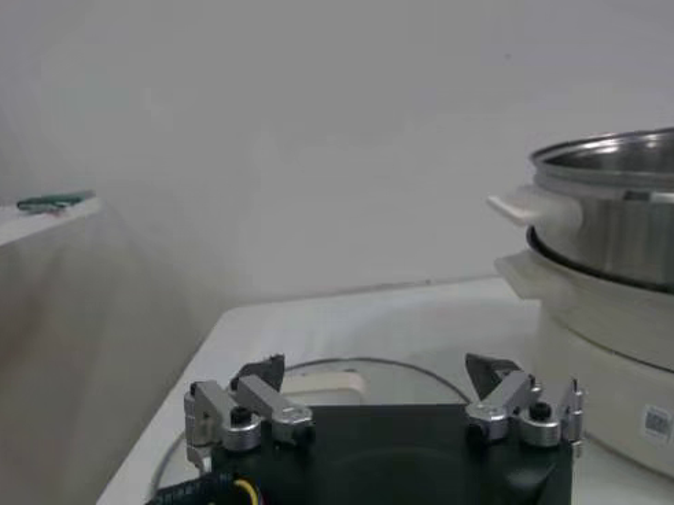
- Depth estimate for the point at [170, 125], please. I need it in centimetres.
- 66.8 cm
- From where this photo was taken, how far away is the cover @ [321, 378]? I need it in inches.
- 14.7 in
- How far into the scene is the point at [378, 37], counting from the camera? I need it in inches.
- 24.1 in
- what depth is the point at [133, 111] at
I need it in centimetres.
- 66.5 cm
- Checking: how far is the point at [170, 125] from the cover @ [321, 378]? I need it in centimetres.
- 47.3 cm
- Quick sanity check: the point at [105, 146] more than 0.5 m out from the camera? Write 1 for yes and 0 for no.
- 1
